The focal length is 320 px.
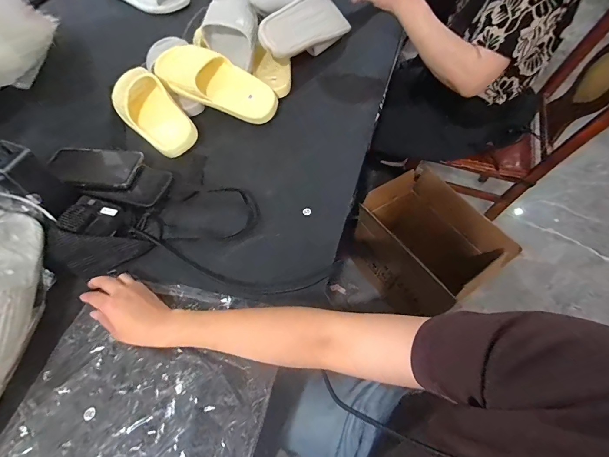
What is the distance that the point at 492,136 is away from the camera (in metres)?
0.997

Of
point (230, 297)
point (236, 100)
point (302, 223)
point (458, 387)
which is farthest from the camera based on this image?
point (236, 100)

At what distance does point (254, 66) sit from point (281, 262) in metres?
0.508

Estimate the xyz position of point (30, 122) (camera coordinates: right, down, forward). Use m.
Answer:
(-0.536, -0.207, 0.627)

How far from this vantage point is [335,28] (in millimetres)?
777

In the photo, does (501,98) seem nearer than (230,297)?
No

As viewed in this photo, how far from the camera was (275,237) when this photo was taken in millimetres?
515

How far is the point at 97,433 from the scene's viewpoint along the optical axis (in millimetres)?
375

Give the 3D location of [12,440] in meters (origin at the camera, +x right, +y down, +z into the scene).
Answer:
(-0.336, 0.244, 0.369)

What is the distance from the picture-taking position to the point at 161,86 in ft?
2.060

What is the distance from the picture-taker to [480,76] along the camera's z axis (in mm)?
704

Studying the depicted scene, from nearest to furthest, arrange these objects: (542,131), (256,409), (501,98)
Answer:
(256,409) → (501,98) → (542,131)

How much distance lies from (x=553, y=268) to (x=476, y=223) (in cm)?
66.4

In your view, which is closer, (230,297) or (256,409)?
(256,409)

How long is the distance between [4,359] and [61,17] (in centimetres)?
106.5

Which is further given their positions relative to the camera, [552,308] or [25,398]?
[552,308]

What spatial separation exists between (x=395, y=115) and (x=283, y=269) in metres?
0.926

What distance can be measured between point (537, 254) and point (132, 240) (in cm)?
159.0

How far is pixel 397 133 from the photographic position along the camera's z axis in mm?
1224

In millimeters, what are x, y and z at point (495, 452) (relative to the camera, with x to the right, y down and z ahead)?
(136, 159, 228)

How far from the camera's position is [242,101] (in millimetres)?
648

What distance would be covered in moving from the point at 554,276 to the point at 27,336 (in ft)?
5.726

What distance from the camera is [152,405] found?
391mm
